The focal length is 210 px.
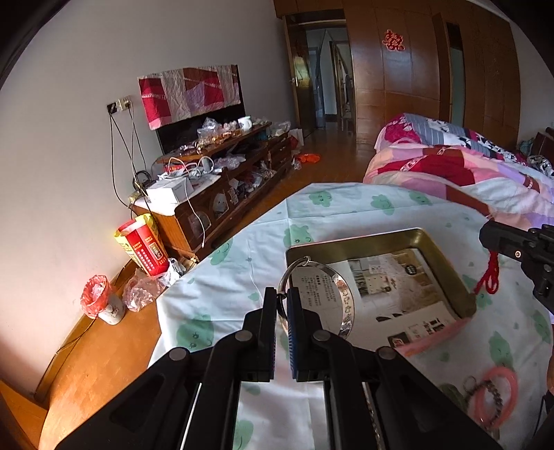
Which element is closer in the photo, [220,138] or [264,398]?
[264,398]

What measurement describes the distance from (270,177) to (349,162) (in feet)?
3.521

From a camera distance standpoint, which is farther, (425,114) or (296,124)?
(296,124)

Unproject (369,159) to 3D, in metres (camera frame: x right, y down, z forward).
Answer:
(1.100, -0.952, 2.292)

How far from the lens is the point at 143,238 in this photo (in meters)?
1.024

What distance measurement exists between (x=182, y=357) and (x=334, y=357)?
5.5cm

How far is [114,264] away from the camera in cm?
106.1

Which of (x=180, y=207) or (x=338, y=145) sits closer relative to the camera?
(x=180, y=207)

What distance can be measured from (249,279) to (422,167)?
0.772 m

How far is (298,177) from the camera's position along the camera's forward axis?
1.980 m

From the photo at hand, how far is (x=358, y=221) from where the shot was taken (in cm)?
34.7

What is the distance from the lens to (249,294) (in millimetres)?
258

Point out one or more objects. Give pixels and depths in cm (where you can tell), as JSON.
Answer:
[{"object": "red cord charm", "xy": [488, 273]}, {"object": "pink bracelet", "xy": [512, 394]}, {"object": "silver bangle", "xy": [320, 297]}, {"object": "open tin", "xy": [446, 266], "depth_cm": 20.4}, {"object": "cloth", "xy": [221, 297], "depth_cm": 25.5}]

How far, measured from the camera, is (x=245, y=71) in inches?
64.54

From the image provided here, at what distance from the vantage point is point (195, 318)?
0.231 metres

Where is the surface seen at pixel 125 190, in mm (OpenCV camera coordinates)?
(-949, -295, 1040)

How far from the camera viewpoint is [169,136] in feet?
3.660

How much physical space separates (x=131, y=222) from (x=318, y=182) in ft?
5.068
